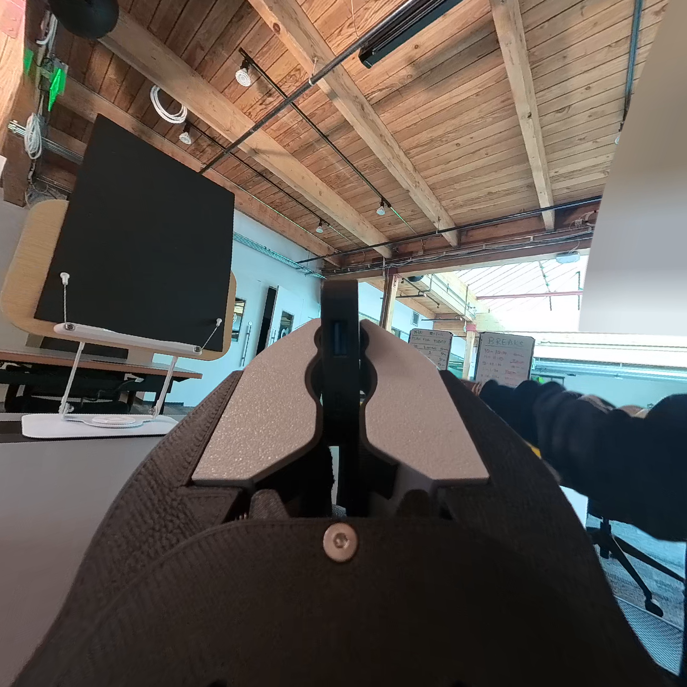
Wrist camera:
What's the range from the camera to the spot at [345, 554], in m? -> Approx. 0.05 metres
I'd like to know which is nearer the camera: the spot at [61, 148] or the spot at [470, 444]. -> The spot at [470, 444]
Which is farther away in this picture, the spot at [615, 77] or the spot at [309, 190]? -> The spot at [309, 190]
How far would I have to move to get from the spot at [61, 148] to the spot at [251, 164] in a straight line, in m? -> Approx. 2.03 metres
How far into the scene is the spot at [251, 164], counting from the camera, in m? -> Approx. 3.87 metres
Is distance camera to the spot at [78, 131] smaller than 9 metres? True or false? -> True
how far the spot at [615, 77] from the spot at [345, 554]
[m] -> Approx. 3.66 metres
